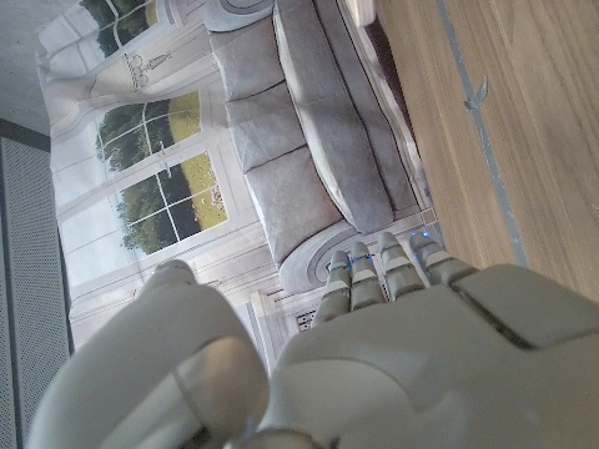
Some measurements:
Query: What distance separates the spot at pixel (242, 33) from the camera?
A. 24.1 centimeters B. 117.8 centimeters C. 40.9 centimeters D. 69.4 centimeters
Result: D
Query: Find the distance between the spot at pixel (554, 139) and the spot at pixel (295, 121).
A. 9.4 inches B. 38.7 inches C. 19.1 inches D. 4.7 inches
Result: C
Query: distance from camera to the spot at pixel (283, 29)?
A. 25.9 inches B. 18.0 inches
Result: A
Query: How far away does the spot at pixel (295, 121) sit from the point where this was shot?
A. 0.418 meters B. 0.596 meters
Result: B
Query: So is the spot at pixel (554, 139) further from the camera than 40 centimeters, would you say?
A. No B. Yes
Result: A
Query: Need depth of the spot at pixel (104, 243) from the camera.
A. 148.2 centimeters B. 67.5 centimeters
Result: B
